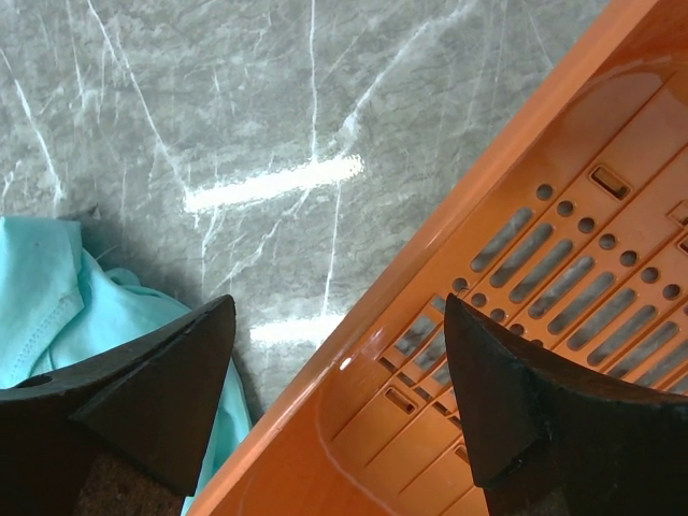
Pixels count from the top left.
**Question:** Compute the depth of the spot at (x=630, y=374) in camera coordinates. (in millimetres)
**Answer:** Approximately 265 millimetres.

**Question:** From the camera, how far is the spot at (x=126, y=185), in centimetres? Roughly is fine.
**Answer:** Approximately 34 centimetres.

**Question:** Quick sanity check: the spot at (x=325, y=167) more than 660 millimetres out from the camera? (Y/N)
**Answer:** N.

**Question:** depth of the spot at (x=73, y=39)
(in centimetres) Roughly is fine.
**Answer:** Approximately 33 centimetres.

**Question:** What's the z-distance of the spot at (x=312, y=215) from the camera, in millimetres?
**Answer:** Approximately 312 millimetres.

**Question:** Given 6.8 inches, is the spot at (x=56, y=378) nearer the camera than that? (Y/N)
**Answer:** Y.

